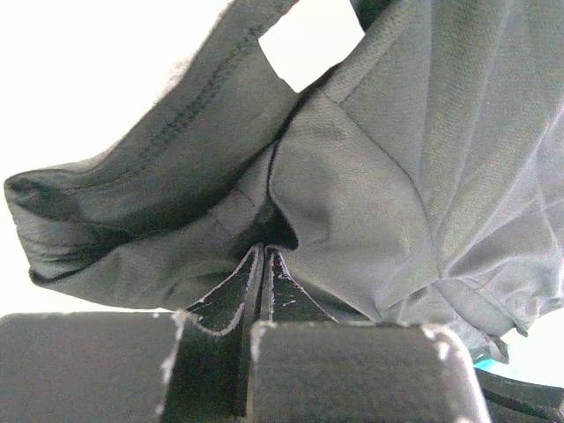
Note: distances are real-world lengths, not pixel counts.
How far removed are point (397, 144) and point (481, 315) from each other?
33.7 centimetres

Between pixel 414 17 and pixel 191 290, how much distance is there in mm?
146

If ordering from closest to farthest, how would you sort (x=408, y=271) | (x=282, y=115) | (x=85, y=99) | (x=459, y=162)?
(x=85, y=99) → (x=282, y=115) → (x=459, y=162) → (x=408, y=271)

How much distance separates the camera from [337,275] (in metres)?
0.199

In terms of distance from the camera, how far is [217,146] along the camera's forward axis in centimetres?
12.9

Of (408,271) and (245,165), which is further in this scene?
(408,271)

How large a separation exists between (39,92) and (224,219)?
76mm

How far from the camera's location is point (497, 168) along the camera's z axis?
0.202 meters

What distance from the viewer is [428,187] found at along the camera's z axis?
18.4cm

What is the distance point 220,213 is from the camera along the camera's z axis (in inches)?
5.66

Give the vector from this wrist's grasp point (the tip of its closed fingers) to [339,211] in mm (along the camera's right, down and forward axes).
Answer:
(34, -19, 17)

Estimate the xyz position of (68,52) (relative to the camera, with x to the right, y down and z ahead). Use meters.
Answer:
(-0.059, -0.045, 0.094)

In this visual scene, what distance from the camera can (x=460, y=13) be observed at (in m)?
0.130

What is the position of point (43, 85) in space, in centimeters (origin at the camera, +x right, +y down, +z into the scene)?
(-6.8, -3.7, 9.7)

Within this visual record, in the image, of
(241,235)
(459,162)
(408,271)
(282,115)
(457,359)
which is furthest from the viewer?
(408,271)

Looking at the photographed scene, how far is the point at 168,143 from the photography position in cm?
12.1

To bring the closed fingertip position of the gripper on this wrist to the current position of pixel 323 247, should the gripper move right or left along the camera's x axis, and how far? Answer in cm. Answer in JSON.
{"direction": "right", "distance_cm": 2.8}

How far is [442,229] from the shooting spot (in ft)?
0.719

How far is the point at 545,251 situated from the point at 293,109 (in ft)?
1.005

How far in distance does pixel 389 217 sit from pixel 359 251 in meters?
0.025

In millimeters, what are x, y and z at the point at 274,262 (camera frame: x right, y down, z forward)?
(-2, 17, 122)

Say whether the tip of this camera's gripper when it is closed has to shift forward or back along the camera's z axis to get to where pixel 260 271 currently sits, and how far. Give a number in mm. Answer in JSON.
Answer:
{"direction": "back", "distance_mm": 32}

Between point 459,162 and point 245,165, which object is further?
point 459,162

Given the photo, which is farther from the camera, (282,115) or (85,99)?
(282,115)

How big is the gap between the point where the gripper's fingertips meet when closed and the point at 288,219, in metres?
0.019

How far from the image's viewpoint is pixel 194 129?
0.121 meters

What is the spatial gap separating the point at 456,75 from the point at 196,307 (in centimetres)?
14.2
